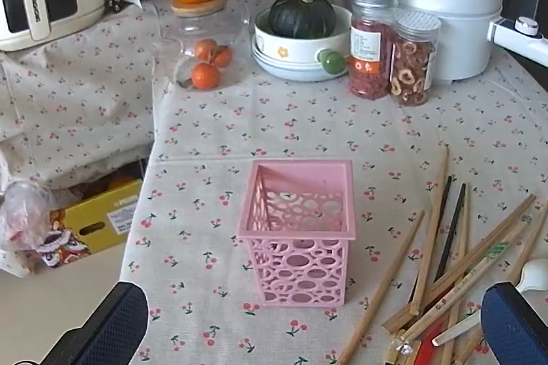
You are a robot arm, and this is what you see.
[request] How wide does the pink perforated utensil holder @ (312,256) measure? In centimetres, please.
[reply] ~8 cm
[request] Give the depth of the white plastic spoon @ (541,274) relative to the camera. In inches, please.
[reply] ~12 in
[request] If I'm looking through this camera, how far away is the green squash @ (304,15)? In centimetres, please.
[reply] ~54 cm
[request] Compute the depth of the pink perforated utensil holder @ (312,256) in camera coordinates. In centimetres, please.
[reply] ~27 cm
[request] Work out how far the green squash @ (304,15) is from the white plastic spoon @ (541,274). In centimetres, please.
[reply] ~44 cm
